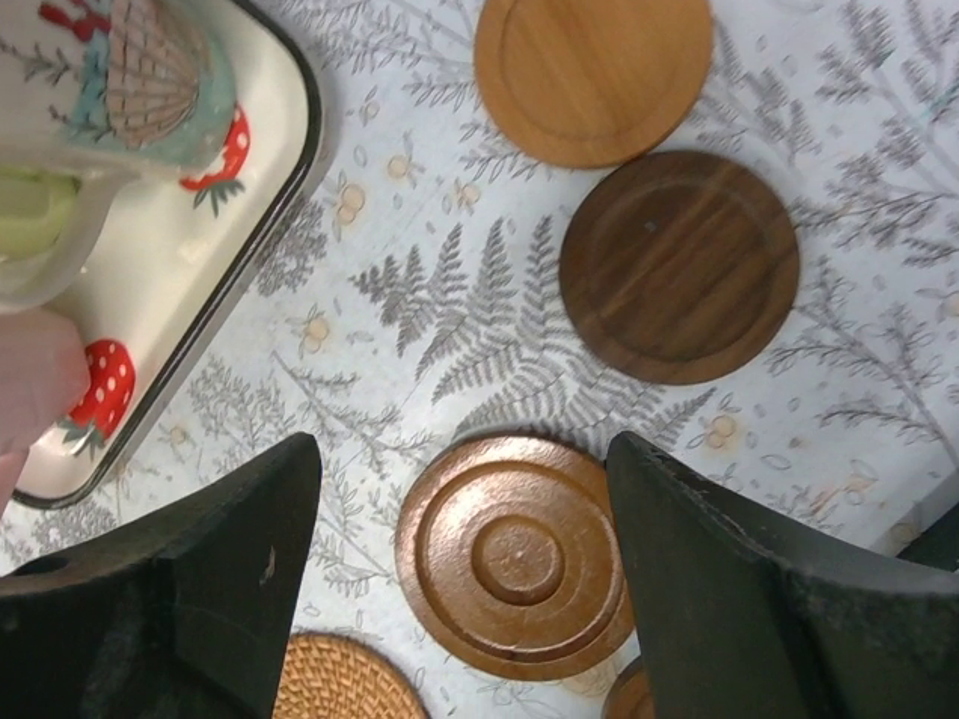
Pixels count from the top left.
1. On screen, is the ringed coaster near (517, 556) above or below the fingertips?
below
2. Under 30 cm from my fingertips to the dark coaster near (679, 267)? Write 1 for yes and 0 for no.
1
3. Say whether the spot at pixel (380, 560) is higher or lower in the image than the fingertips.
lower
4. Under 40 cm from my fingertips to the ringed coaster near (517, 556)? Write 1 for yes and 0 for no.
1
